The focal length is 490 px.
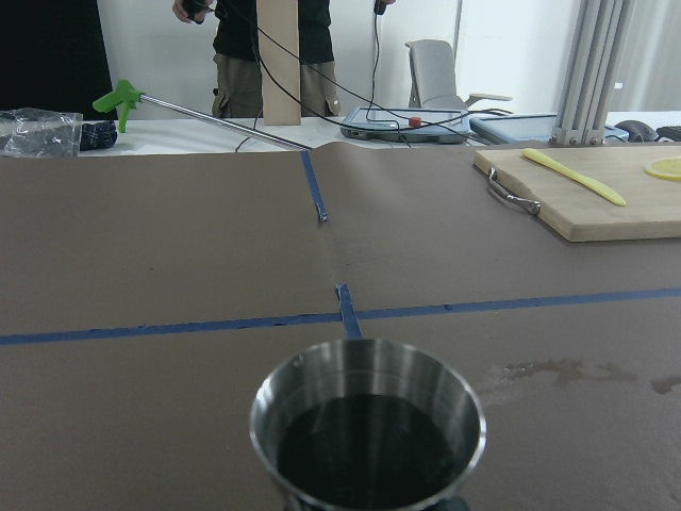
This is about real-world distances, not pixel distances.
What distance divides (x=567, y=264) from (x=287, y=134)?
88.1 cm

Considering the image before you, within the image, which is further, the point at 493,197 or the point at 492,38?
the point at 492,38

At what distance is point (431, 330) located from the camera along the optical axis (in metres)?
0.33

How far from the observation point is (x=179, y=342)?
0.31 metres

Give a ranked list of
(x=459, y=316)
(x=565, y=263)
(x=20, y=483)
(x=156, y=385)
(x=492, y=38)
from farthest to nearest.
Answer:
(x=492, y=38) > (x=565, y=263) > (x=459, y=316) > (x=156, y=385) > (x=20, y=483)

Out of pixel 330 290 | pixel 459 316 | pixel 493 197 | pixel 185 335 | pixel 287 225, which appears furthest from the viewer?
pixel 493 197

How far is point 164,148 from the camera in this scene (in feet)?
3.47

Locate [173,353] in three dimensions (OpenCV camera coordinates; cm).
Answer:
(-10.2, 5.8, 30.1)

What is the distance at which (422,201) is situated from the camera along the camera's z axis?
0.53 m

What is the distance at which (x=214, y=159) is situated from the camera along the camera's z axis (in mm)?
653

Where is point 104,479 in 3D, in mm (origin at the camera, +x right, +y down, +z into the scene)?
(-107, 101, 224)

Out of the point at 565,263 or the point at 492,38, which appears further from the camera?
the point at 492,38

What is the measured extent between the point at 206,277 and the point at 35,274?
0.14 metres

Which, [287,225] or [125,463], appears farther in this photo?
[287,225]

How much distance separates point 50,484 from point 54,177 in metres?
0.46

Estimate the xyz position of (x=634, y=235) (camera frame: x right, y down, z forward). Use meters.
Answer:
(0.263, -0.020, 0.443)

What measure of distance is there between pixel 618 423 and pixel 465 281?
0.15m

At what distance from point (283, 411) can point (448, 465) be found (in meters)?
0.05

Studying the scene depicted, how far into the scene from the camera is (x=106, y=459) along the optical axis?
0.766 feet

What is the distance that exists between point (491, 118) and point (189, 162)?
2.728 ft

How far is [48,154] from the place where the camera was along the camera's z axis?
891 millimetres

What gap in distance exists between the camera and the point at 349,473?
160 mm

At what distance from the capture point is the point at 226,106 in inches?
61.64
